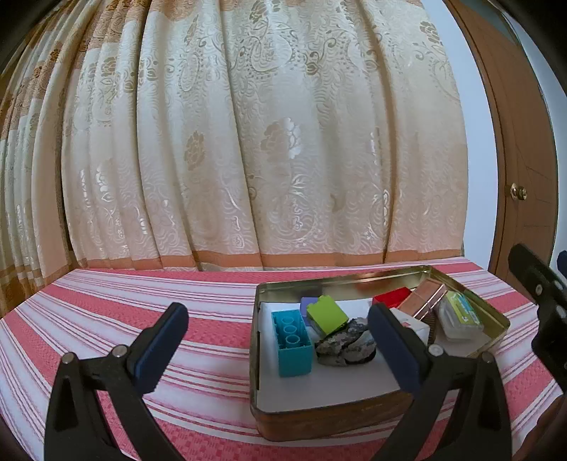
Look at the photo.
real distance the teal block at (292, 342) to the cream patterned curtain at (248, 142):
36.4 cm
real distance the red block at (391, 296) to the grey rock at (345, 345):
12.7 cm
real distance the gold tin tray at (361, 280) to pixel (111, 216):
58.7 cm
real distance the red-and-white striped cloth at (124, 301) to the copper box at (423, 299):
49.0 cm
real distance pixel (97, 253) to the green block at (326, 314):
63.1 cm
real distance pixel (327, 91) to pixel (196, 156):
30.9 cm
